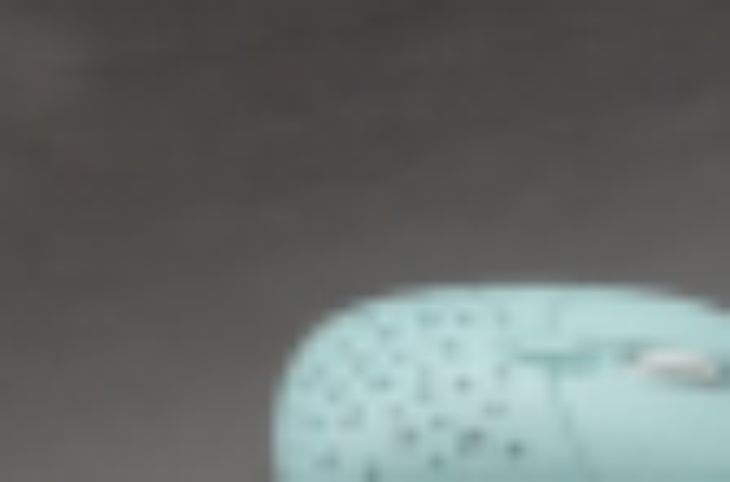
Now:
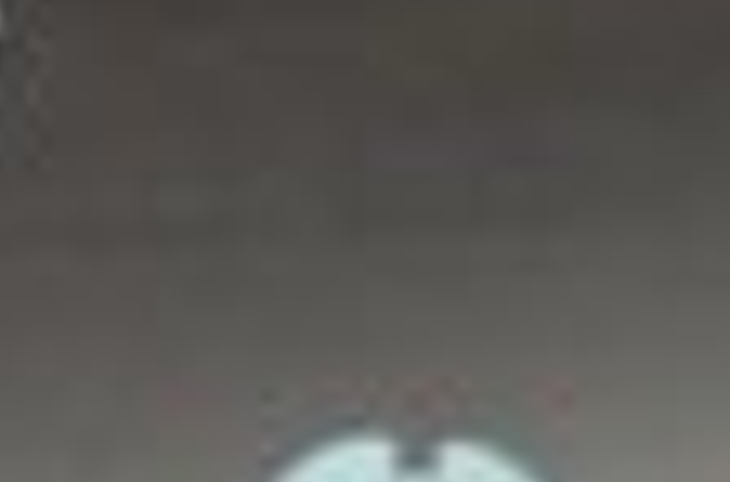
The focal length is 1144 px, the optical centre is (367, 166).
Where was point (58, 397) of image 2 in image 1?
[75, 168]
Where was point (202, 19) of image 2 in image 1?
out of view
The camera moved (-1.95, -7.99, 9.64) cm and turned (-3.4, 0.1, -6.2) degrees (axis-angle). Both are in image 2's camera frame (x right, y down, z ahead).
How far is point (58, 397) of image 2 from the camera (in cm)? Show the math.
Same point in image 1: (75, 168)
Lens distortion: too large to triangulate
Estimated depth ≈ 24.2 cm
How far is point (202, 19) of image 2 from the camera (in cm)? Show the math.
Same point in image 1: out of view, so can't triangulate
Estimated depth ≈ 34.8 cm
